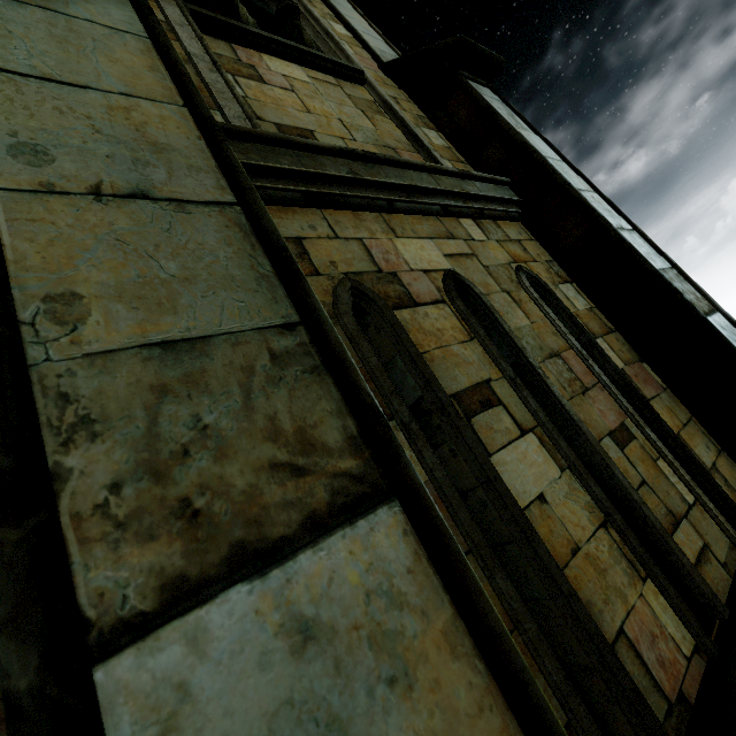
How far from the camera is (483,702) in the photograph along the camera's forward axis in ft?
2.48

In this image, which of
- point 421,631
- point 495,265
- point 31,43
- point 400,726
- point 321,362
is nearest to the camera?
point 400,726

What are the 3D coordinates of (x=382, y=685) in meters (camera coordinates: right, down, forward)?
(0.03, 0.60, 0.70)

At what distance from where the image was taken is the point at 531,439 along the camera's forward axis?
2104mm

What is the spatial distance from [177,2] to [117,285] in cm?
377

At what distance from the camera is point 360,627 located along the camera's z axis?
733 mm

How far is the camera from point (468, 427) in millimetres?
1889

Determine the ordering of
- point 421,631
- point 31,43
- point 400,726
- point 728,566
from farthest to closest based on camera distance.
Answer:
point 728,566, point 31,43, point 421,631, point 400,726

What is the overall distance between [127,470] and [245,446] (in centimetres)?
22

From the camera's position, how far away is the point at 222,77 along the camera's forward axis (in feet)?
9.05

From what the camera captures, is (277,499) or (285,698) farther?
(277,499)

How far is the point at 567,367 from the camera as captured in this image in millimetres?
2732

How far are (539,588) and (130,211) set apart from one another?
2107 millimetres

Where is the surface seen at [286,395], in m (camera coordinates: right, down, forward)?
(-0.21, 0.07, 0.95)

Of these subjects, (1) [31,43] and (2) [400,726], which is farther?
(1) [31,43]

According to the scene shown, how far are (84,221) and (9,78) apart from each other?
65 cm

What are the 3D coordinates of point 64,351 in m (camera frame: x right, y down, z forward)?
(-0.64, -0.04, 0.78)

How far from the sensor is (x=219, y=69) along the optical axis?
2783 mm

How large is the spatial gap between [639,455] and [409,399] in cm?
174

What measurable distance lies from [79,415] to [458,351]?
1.91 meters

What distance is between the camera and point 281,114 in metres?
2.97

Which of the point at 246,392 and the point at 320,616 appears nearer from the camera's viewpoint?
the point at 320,616

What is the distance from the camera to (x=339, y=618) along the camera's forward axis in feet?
2.39
